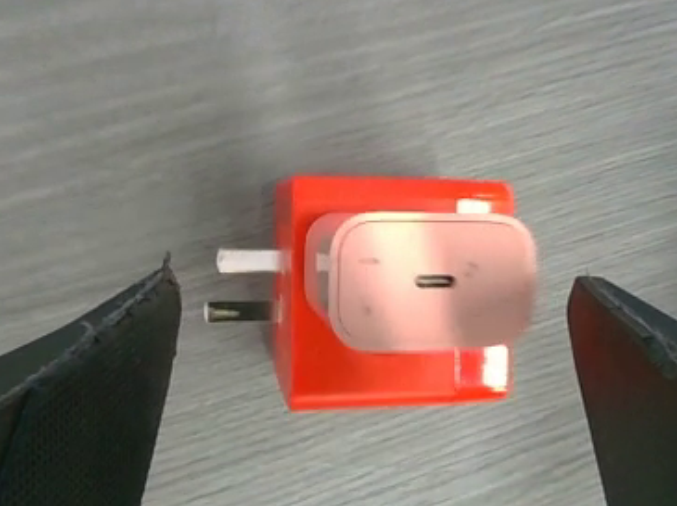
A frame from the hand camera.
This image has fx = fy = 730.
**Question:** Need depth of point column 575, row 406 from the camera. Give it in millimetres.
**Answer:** Approximately 259 millimetres.

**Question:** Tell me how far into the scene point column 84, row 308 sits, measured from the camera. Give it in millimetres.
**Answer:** Point column 84, row 308 sits about 231 millimetres away.

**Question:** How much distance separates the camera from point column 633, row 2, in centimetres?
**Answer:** Approximately 25.6 centimetres.

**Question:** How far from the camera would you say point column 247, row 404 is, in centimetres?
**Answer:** 24.1 centimetres, roughly.

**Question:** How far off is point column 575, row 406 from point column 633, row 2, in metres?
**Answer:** Somewhere around 0.150 metres.

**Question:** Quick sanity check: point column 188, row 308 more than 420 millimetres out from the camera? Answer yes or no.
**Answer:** No

